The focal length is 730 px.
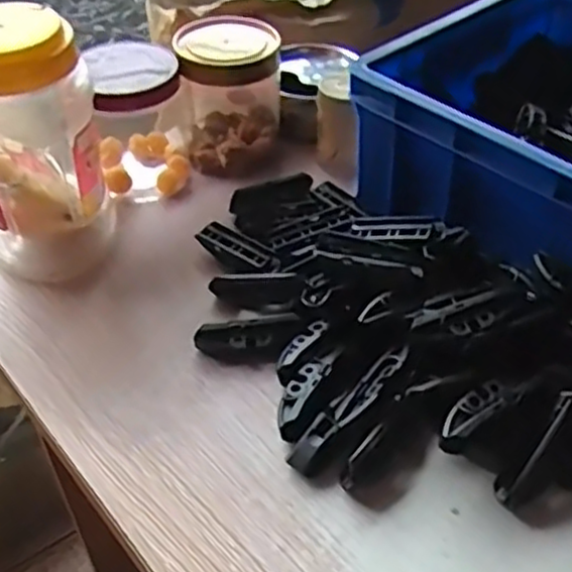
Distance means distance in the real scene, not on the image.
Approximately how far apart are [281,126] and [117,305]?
223 mm

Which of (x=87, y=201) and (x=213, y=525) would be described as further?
(x=87, y=201)

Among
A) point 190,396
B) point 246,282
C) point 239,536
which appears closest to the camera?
point 239,536

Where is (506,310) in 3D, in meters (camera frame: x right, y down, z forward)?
(0.128, 0.014, 0.423)

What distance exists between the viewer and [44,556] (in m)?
1.153

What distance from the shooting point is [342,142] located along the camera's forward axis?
24.87 inches

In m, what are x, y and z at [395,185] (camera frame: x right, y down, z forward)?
(0.080, -0.074, 0.535)

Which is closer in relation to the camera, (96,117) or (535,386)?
(535,386)

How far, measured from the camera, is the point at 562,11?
0.630m

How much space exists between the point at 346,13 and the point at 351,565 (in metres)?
0.628

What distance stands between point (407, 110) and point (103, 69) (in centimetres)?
24.4

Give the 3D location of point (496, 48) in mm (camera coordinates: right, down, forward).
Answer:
(176, -198, 616)

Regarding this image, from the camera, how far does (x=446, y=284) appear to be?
0.462m

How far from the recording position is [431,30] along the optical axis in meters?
0.553

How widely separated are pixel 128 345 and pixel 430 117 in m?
0.253

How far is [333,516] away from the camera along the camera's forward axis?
39.7cm

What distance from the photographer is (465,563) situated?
37.9 centimetres

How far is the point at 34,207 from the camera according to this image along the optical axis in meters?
0.513

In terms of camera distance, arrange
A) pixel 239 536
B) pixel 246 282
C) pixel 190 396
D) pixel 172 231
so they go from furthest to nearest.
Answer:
1. pixel 172 231
2. pixel 246 282
3. pixel 190 396
4. pixel 239 536

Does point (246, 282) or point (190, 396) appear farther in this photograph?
point (246, 282)

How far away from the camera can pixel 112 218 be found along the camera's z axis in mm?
571

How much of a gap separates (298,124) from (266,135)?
0.032 meters

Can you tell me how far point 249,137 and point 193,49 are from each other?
0.087 metres
